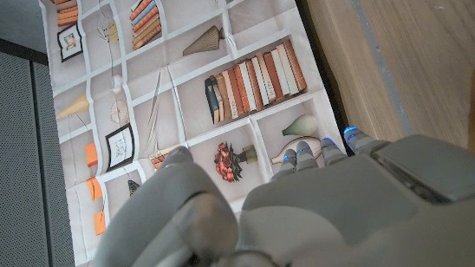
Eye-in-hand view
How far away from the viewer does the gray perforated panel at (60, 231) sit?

approximately 111.3 cm

